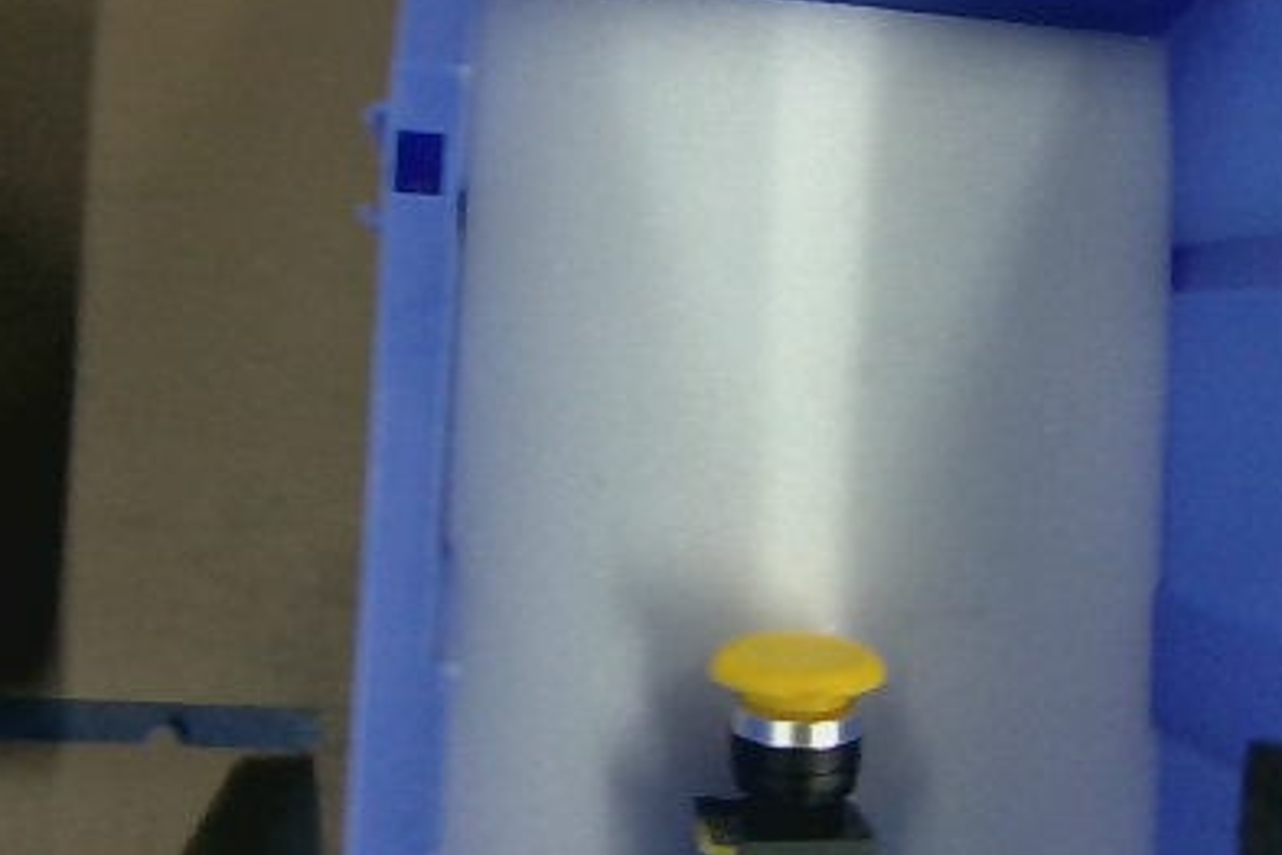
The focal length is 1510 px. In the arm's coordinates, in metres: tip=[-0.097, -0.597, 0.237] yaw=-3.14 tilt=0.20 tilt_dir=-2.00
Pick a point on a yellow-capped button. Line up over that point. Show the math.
Yellow-capped button: at (794, 677)
Spot straight below the gripper: (639, 543)
Gap right in the picture ~ 0.035 m
Gap up in the picture ~ -0.029 m
Picture right, in the arm's axes = (cos(yaw), sin(yaw)) = (cos(-3.14), sin(-3.14)) = (-1.000, -0.002)
Picture up, in the arm's axes = (-sin(yaw), cos(yaw)) = (0.002, -1.000)
Move = gap right * picture right + gap up * picture up = 0.035 * (-1.000, -0.002) + (-0.029) * (0.002, -1.000) = (-0.035, 0.029) m
New position = tip + move = (-0.097, -0.597) + (-0.035, 0.029) = (-0.132, -0.568) m
Distance to move = sqrt((-0.035)**2 + 0.029**2) = 0.045 m
Lined up before moving (within 0.02 m)? 0.045 >= 0.02, so no
